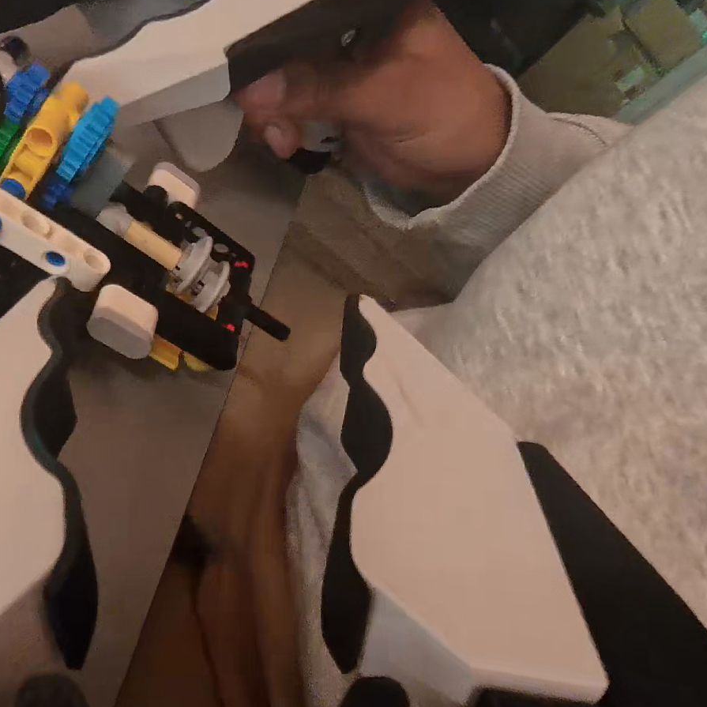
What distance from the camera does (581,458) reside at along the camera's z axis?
20.1 centimetres

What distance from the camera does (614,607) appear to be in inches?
2.98

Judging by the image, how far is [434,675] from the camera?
69 millimetres

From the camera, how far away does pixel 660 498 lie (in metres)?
0.185

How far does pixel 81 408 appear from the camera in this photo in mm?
162

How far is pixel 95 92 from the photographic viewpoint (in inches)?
6.58
